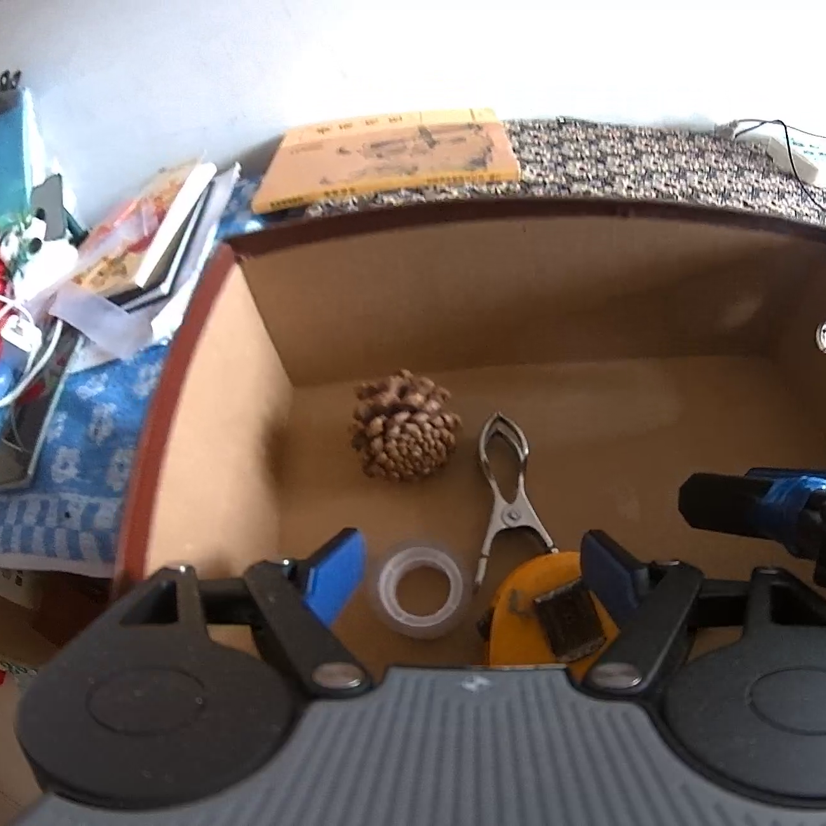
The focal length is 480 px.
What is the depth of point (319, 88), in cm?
42.9
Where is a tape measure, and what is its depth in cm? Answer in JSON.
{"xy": [544, 610], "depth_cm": 16.5}
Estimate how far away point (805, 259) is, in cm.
21.0
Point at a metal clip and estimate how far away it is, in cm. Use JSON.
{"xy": [506, 490], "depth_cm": 22.5}
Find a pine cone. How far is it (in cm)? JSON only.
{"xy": [405, 429], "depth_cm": 19.8}
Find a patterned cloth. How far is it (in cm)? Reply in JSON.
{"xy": [687, 159], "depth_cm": 45.2}
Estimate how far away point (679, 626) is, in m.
0.073
